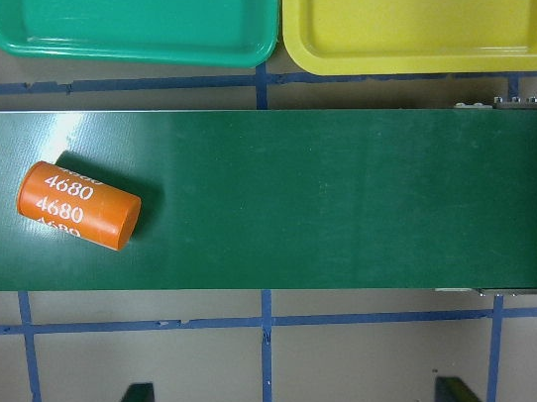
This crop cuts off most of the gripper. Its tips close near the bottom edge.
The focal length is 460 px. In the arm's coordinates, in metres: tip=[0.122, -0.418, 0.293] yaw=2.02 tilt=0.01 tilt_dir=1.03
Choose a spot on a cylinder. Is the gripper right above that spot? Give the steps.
Cylinder: pixel (71, 202)
Spot straight below the gripper: (271, 262)
Gap right in the image ≈ -0.152 m
Gap up in the image ≈ 0.056 m
Image right, in the arm's axes = (cos(yaw), sin(yaw)) = (cos(2.02), sin(2.02)) = (-0.434, 0.901)
Image up, in the arm's axes = (-sin(yaw), cos(yaw)) = (-0.901, -0.434)
Move = gap right × image right + gap up × image up = -0.152 × (-0.434, 0.901) + 0.056 × (-0.901, -0.434) = (0.016, -0.161) m
New position = tip + move = (0.122, -0.418) + (0.016, -0.161) = (0.138, -0.579) m
Length of the move = √(0.016² + (-0.161)²) = 0.162 m
Lined up (within 0.02 m)? 0.162 ≥ 0.02, so no
